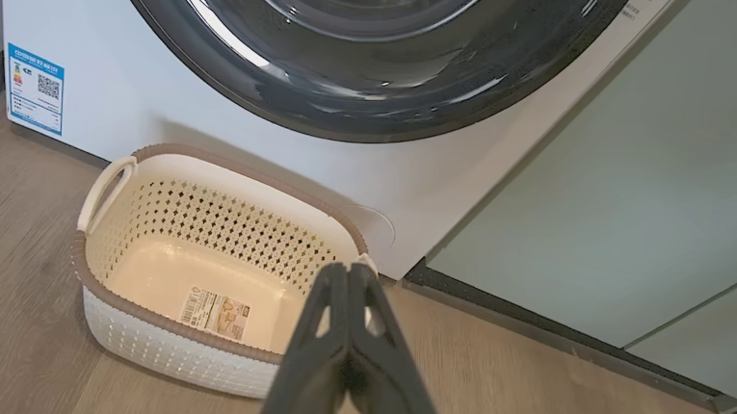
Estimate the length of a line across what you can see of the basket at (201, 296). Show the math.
Actual size: about 24.6 cm
Edge pixels: (170, 376), (252, 173)
Apparent size = sqrt((252 - 170)^2 + (376 - 173)^2) = 219 px
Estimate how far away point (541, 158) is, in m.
0.567
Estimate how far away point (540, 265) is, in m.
0.697
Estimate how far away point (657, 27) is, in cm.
44.8
